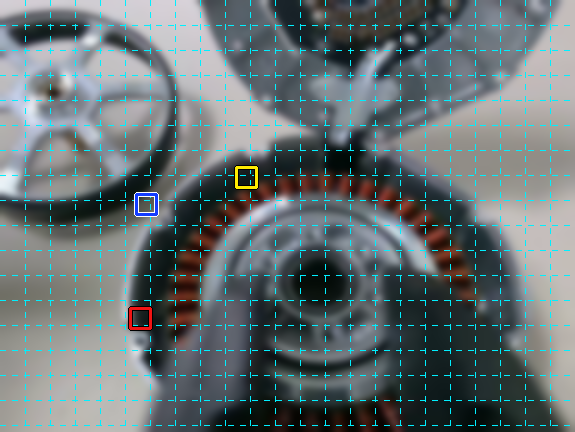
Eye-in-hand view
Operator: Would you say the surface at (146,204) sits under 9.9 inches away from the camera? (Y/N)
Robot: Y.
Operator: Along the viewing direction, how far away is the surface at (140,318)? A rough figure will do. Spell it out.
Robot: Four inches.
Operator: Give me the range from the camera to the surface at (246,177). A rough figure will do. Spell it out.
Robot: Five inches.
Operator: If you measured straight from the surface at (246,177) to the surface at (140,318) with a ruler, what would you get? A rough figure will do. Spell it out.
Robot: Two inches.
